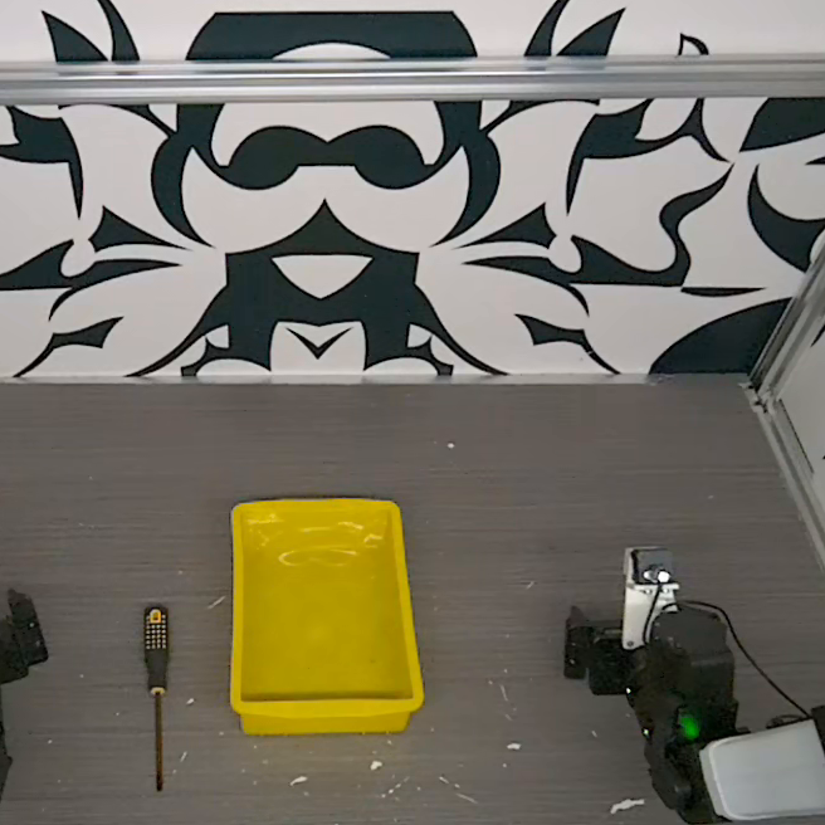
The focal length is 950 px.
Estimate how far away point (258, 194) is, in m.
1.064
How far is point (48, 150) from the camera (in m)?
1.028
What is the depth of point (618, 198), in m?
1.089
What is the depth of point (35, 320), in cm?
120.4
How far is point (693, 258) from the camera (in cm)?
114.7
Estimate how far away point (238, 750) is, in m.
0.923
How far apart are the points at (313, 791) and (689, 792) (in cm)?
33.6
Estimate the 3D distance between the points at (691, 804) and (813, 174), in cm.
72.2
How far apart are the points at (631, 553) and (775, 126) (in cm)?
51.0
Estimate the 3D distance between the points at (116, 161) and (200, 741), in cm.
62.3
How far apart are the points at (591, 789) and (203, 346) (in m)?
0.702
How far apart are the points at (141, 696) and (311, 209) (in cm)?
57.5
